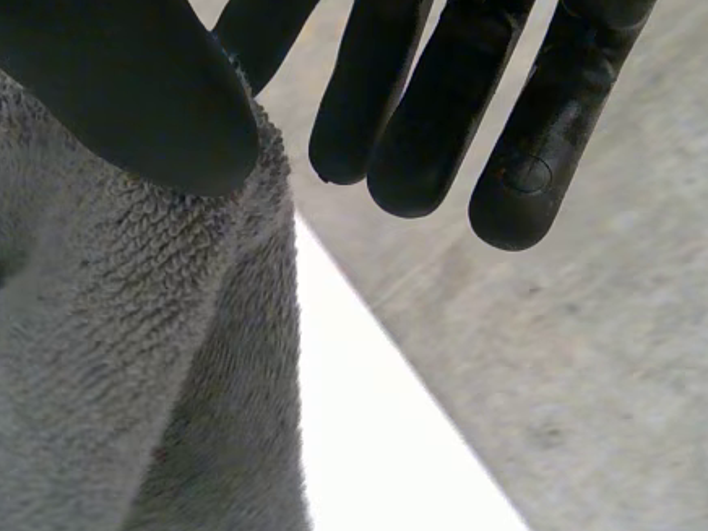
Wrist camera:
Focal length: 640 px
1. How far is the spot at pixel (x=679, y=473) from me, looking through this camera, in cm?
~57.1 centimetres.
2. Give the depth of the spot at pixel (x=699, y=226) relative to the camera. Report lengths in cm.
~56.7 centimetres.
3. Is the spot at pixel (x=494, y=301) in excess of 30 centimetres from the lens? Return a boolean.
True
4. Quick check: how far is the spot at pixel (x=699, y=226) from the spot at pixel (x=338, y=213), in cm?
~36.3 centimetres.
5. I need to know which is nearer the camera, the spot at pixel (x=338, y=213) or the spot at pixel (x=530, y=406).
The spot at pixel (x=530, y=406).
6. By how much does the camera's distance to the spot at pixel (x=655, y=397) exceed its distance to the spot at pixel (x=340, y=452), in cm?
~7.8 centimetres.
